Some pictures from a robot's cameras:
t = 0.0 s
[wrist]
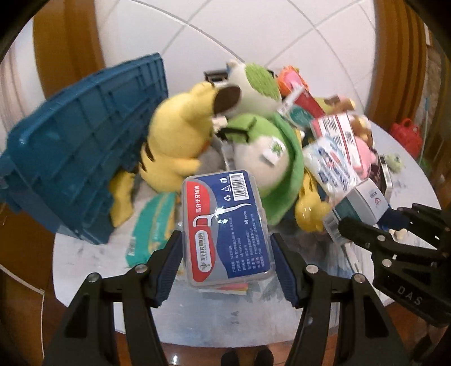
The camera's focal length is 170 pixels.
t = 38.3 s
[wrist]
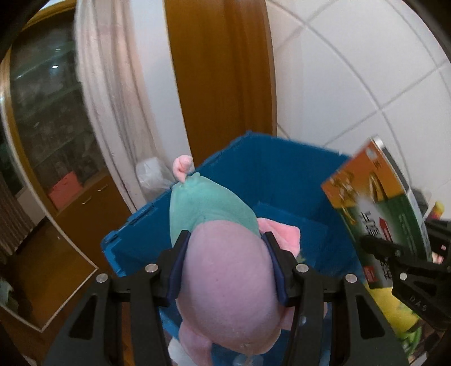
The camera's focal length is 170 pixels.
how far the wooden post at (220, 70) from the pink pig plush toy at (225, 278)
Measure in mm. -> 676 mm
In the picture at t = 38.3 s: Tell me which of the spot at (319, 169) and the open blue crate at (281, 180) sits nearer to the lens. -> The spot at (319, 169)
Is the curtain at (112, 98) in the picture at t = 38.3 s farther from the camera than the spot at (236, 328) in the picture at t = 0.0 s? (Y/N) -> Y
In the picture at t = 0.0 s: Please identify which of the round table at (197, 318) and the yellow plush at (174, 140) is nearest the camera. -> The round table
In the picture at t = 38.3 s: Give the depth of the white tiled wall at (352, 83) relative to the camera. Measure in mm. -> 416 mm
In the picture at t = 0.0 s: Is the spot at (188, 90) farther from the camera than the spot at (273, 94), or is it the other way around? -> The spot at (188, 90)
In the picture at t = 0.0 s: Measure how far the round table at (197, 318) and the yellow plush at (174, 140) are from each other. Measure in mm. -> 295 mm
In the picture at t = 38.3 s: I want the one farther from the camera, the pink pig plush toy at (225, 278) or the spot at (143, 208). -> The spot at (143, 208)
